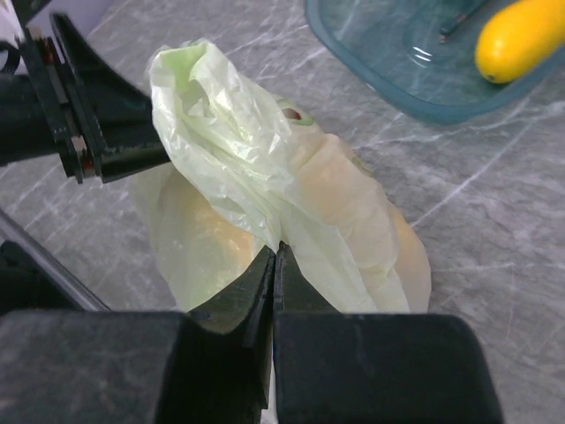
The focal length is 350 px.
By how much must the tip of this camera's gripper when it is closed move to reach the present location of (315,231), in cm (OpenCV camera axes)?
(1.7, -0.9, 0.8)

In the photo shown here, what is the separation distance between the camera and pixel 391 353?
0.103ft

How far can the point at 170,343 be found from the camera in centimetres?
3.2

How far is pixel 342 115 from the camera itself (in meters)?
0.416

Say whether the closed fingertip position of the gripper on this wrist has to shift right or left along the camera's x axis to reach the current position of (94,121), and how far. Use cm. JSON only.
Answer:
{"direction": "left", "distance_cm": 12.3}

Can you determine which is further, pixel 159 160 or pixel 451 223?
pixel 451 223

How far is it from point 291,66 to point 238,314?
44.6 centimetres

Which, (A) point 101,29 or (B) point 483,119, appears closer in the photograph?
(B) point 483,119

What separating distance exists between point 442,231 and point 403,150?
0.324 feet

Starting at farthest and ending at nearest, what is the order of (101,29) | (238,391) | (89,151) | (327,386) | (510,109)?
(101,29), (510,109), (89,151), (238,391), (327,386)

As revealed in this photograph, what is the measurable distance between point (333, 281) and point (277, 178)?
0.056 meters

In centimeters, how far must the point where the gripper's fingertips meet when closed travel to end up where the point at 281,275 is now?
4.2

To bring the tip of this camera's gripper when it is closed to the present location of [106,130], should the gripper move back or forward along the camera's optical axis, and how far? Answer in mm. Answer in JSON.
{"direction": "forward", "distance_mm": 85}

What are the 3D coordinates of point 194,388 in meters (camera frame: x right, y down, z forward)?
(-0.011, 0.020, 0.039)

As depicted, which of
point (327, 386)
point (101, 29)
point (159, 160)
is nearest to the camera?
point (327, 386)

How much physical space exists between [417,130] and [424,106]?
7.9cm

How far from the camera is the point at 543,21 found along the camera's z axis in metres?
0.322

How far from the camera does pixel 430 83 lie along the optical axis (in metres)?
0.395

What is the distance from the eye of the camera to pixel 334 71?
44.1 centimetres

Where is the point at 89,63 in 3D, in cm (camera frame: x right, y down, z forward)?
(-13.7, -10.1, 23.5)

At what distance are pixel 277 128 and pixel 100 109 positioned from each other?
0.155 meters

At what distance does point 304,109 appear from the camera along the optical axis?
1.431 feet

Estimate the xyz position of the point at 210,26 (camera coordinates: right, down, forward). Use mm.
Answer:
(-125, -289, 541)

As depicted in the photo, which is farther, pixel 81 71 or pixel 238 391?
pixel 81 71

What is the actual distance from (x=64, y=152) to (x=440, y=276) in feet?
1.059

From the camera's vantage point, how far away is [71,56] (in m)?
0.226

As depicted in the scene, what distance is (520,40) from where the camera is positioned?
0.325m
